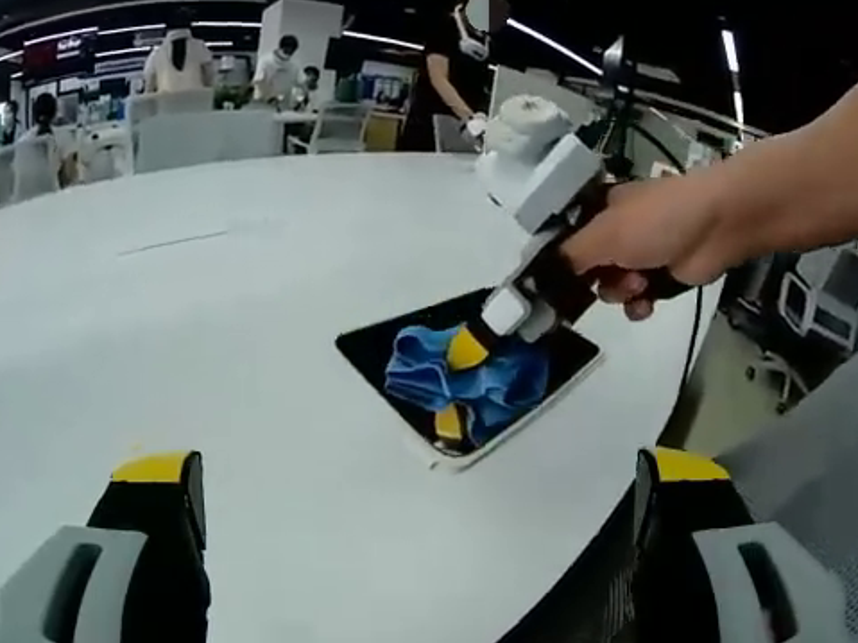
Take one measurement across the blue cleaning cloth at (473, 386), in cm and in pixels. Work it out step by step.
Real size ≈ 12.1 cm
Opposite edges: (390, 360), (534, 405)
Size in the image = sqrt((534 - 390)^2 + (405 - 360)^2) = 151 px
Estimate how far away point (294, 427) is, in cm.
25.7
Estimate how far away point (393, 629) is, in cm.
14.3
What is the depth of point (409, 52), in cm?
509.5
